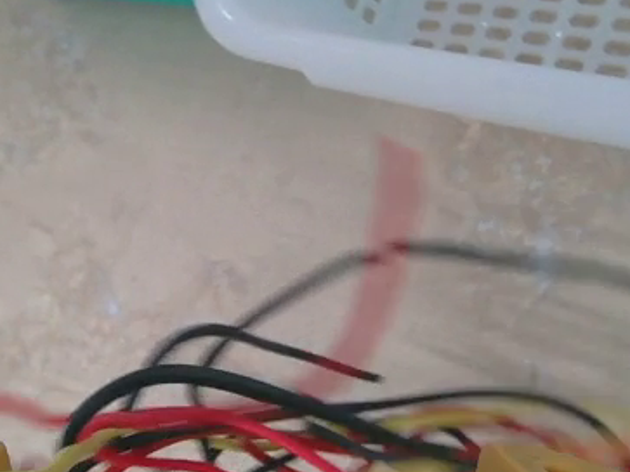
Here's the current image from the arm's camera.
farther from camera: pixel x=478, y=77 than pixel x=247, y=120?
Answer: nope
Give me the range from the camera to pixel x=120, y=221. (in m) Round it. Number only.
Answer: 0.38
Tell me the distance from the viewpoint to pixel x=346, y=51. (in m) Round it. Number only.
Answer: 0.21
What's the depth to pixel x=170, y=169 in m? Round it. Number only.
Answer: 0.37
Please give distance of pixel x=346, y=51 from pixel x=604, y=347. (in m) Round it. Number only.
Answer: 0.15
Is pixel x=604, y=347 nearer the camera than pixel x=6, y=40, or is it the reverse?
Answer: pixel x=604, y=347
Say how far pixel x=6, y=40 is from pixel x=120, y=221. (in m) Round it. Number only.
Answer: 0.18
